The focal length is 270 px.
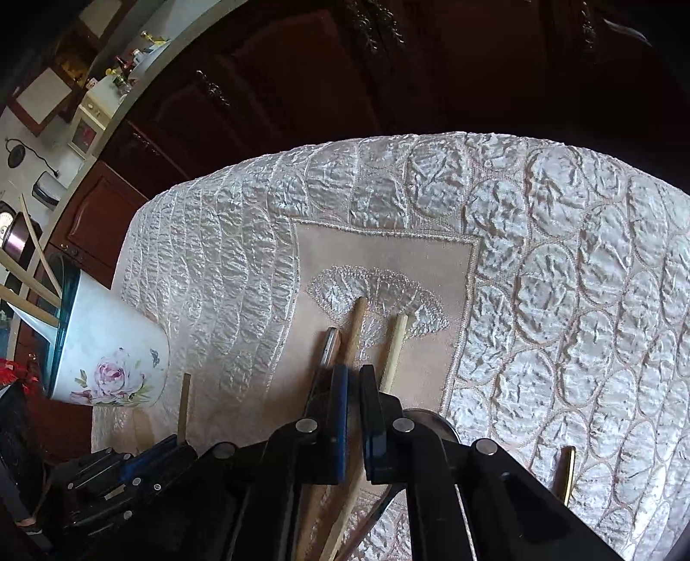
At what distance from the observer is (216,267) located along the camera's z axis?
192mm

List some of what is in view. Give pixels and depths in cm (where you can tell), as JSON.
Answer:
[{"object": "metal handle", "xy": [329, 345], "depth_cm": 14.0}, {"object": "holder", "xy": [112, 358]}, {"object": "wooden chopstick", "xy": [357, 324], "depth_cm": 13.4}, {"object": "lighter chopstick", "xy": [395, 350], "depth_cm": 12.3}]

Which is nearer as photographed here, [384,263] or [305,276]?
[384,263]

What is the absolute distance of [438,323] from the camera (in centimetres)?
11.8

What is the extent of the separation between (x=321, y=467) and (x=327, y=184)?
0.129 meters

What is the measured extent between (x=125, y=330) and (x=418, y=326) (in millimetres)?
221

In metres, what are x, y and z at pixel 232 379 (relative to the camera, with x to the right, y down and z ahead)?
(-0.077, 0.049, 0.162)

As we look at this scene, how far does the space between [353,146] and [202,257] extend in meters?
0.151

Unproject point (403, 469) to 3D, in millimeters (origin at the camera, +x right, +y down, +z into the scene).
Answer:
(17, 49, 69)

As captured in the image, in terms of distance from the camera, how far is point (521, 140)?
8.7 cm

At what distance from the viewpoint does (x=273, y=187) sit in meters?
0.148

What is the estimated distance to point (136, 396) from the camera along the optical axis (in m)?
0.172

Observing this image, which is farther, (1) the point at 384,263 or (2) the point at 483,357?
(1) the point at 384,263

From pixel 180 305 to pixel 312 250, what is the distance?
0.511 ft

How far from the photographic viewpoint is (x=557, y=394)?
88 mm

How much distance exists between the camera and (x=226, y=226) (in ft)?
0.578

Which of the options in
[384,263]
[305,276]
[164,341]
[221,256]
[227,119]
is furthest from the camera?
[227,119]

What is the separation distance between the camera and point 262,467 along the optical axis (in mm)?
62
